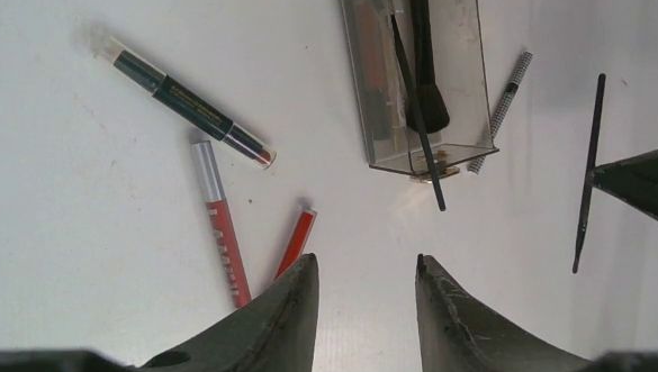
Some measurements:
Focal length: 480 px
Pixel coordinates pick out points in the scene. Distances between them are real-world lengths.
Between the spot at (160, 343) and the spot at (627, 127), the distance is 54 centimeters.
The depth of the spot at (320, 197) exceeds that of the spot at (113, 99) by 7 centimeters.
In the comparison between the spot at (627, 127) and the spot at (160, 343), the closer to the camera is the spot at (160, 343).
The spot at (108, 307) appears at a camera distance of 31 centimeters.
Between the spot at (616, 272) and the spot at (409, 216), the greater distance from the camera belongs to the spot at (616, 272).
